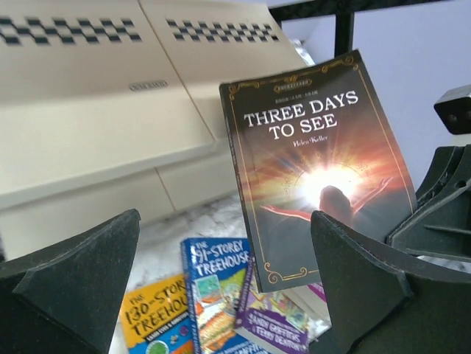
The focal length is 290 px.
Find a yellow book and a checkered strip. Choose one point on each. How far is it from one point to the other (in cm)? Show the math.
Yellow book: pixel (156, 324), depth: about 39.9 cm
Checkered strip: pixel (199, 31), depth: about 40.1 cm
Gap across the image: about 41.3 cm
Depth gap = 40.1 - 39.9 = 0.2 cm
Total distance = sqrt(gap across the image^2 + depth gap^2) = sqrt(41.3^2 + 0.2^2) = 41.3 cm
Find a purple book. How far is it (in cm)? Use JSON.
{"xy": [270, 320], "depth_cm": 43.4}
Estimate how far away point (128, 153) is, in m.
0.27
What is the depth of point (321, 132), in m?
0.26
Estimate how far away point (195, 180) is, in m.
0.53
